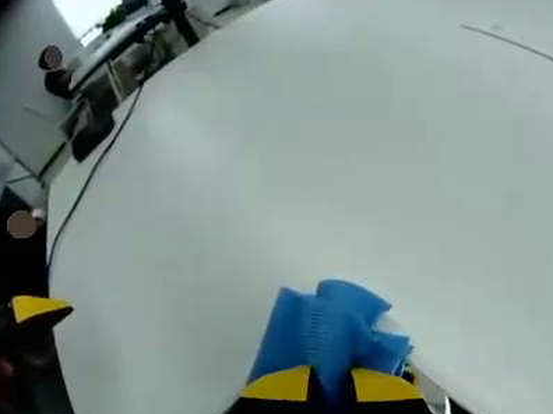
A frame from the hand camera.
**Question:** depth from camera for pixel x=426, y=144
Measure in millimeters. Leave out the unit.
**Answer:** 182

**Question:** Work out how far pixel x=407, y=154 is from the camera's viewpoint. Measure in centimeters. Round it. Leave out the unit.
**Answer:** 18

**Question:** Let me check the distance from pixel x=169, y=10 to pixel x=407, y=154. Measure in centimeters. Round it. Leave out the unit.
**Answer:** 80

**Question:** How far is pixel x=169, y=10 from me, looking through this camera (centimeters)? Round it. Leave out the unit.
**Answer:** 65

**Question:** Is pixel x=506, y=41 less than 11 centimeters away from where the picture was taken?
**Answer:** no

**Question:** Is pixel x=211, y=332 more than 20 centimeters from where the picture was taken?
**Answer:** no

